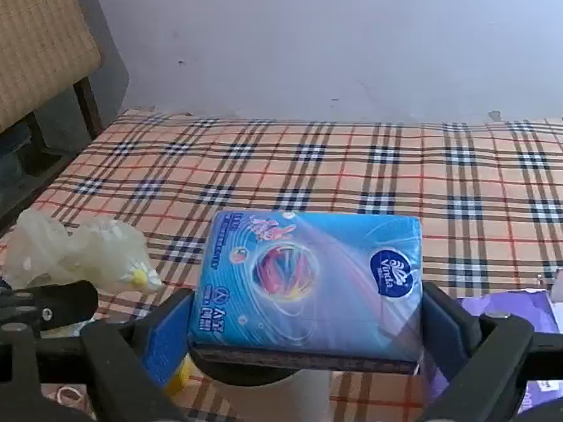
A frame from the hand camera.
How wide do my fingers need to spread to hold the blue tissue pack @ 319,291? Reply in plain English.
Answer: My estimate is 6.2cm.
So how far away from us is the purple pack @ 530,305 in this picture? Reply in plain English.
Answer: The purple pack @ 530,305 sits about 29.2cm away.
